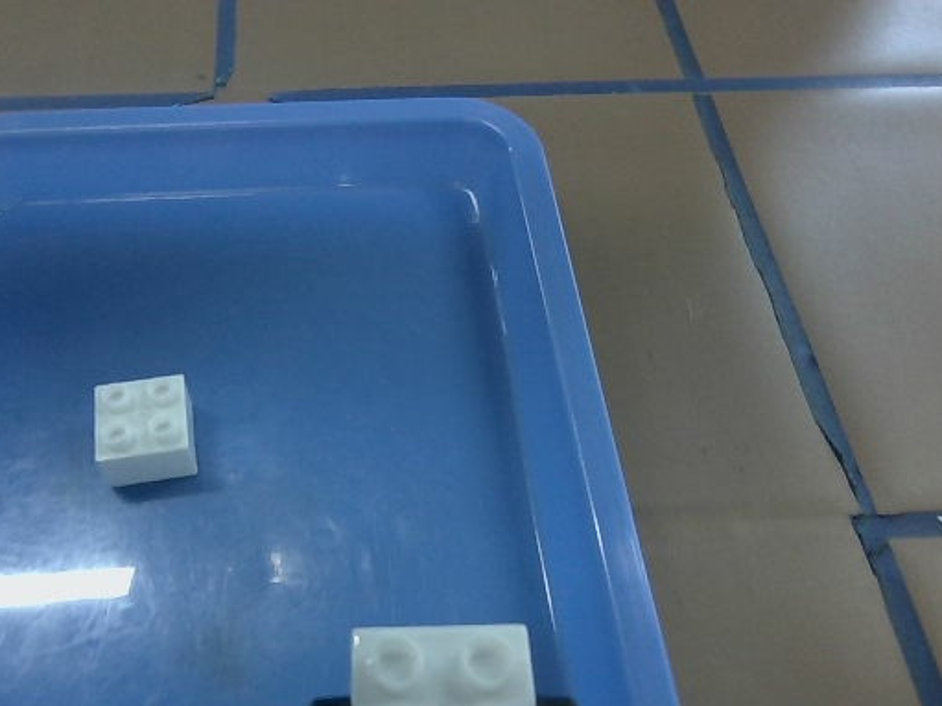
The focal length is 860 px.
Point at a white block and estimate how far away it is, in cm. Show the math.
Location: (144, 443)
Endpoints: (136, 380), (150, 480)
Apparent size = √((150 - 136)² + (480 - 380)²) = 101 px
Physical size ≈ 3.7 cm
Depth = focal length × physical size / apparent size = 860 × 3.7 / 101 = 31.5 cm
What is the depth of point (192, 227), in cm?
38.0
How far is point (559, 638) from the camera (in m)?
0.28
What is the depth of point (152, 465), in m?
0.30
